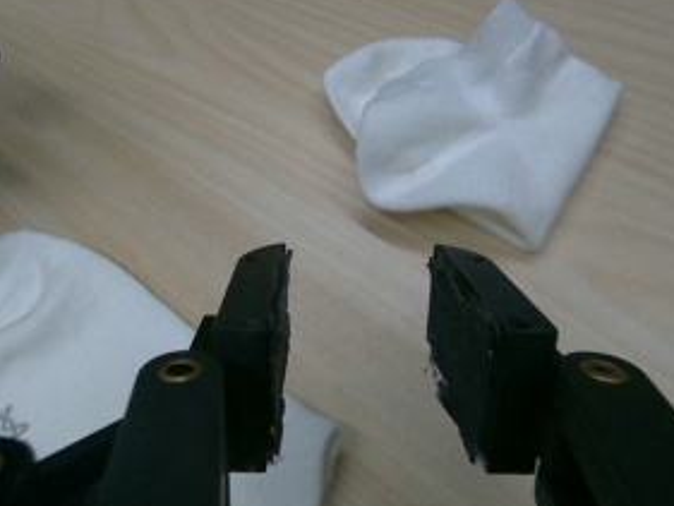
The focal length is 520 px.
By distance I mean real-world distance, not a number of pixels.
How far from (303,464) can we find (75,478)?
0.091m

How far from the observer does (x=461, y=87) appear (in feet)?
0.625

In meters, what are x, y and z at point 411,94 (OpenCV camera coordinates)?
(0.026, -0.055, 0.183)

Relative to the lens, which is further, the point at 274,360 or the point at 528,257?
the point at 528,257

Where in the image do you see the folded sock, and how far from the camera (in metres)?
(483, 123), 0.188 metres

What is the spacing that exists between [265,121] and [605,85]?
132 mm

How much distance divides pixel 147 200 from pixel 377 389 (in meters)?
0.116

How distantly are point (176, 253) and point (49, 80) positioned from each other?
128 millimetres

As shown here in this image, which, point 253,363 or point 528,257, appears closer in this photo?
point 253,363

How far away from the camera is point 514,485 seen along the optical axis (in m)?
0.144

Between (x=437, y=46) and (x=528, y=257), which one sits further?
(x=437, y=46)

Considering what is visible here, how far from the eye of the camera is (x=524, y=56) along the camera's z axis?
0.615ft

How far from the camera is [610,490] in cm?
5.3

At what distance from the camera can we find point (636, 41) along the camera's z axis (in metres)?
0.226

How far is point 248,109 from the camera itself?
0.224 m

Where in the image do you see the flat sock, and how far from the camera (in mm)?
(32, 327), 177 mm

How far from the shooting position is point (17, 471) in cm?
5.5

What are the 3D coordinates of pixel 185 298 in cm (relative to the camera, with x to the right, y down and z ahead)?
(-5.3, 1.6, 18.0)

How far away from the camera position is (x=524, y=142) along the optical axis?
0.185 meters
